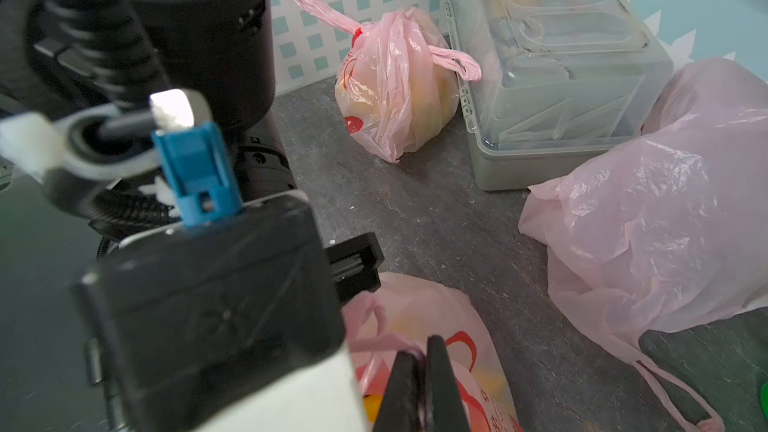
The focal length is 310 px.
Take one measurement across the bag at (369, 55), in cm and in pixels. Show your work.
Actual size: about 18.2 cm
Edge pixels: (335, 89), (417, 8)
Apparent size = sqrt((417 - 335)^2 + (89 - 8)^2) = 115 px
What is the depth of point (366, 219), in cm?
48.8
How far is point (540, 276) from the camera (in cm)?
43.7
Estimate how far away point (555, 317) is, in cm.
41.0
